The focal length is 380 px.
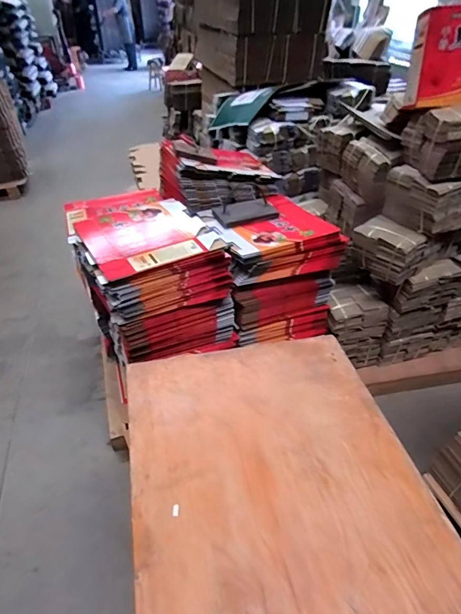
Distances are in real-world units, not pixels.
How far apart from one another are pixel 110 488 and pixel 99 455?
17.1 centimetres

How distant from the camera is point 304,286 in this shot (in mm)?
1579

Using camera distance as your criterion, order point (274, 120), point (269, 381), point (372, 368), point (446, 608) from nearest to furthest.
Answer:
point (446, 608)
point (269, 381)
point (372, 368)
point (274, 120)

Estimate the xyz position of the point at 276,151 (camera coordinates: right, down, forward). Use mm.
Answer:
(254, -834, 2283)

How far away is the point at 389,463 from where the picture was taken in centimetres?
78.9

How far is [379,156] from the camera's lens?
1.64 m

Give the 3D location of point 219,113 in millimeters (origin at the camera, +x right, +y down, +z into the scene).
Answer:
(-73, -1224, 2711)

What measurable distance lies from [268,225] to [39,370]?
1.41 m

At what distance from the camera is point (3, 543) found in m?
1.33

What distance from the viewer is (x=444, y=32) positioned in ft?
4.52

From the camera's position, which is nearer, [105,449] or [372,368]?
[105,449]

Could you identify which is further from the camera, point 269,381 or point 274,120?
point 274,120

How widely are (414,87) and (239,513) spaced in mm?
1492

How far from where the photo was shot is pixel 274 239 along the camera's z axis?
150.3 centimetres

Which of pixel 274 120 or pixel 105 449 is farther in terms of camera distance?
pixel 274 120

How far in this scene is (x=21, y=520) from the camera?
140.3 cm

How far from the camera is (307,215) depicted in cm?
174.1

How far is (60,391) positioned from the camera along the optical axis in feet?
6.30

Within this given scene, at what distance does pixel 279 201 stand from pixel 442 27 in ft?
2.45

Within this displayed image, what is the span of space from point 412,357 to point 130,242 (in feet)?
4.78

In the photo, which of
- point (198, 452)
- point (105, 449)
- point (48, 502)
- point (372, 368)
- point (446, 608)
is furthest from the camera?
point (372, 368)

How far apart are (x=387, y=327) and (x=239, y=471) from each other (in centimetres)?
124.8

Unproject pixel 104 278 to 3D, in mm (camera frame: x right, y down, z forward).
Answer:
(-384, -77, 1189)
